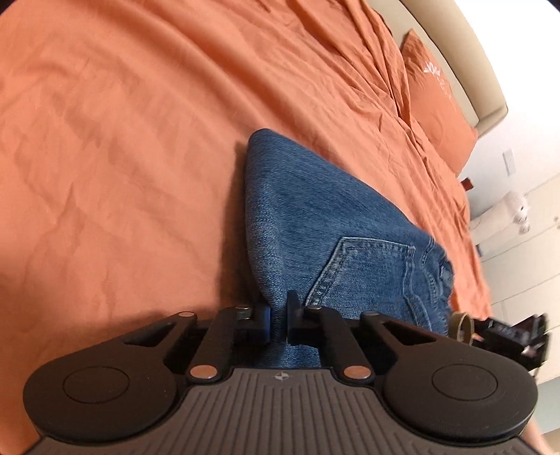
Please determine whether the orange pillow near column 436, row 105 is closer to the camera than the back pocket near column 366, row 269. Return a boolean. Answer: False
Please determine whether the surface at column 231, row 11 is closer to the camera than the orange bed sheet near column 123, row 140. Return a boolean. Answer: False
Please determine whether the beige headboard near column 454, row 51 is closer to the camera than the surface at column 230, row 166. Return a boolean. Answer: False
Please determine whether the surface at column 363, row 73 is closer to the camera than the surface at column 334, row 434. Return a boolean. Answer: False
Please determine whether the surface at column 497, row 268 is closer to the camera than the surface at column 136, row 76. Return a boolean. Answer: False
